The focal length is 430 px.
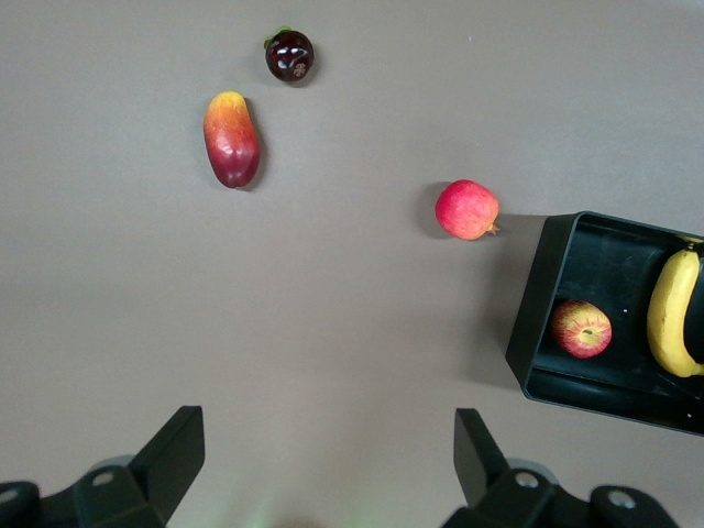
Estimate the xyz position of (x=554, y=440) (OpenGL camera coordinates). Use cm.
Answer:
(30.9, -26.6, -65.6)

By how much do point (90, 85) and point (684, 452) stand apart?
1026 mm

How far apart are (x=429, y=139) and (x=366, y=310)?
0.257 metres

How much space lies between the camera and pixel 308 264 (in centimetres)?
61.5

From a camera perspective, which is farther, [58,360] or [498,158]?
[58,360]

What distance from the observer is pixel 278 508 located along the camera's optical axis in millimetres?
688

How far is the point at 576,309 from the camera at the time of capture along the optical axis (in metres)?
0.557

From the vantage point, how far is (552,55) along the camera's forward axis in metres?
0.559

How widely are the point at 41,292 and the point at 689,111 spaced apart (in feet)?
3.120

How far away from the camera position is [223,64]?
570 mm

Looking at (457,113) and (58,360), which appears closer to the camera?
(457,113)

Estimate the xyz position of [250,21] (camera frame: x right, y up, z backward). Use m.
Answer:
(-0.139, 0.327, -0.560)

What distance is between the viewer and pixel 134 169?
597mm

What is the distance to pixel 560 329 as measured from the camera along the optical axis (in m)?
0.559

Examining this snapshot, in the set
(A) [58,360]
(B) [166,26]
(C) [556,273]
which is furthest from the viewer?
(A) [58,360]

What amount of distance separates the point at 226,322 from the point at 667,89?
690 millimetres

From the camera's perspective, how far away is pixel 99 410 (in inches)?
26.09

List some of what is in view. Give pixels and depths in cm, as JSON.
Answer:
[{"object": "box", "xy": [539, 297], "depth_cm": 55.0}]
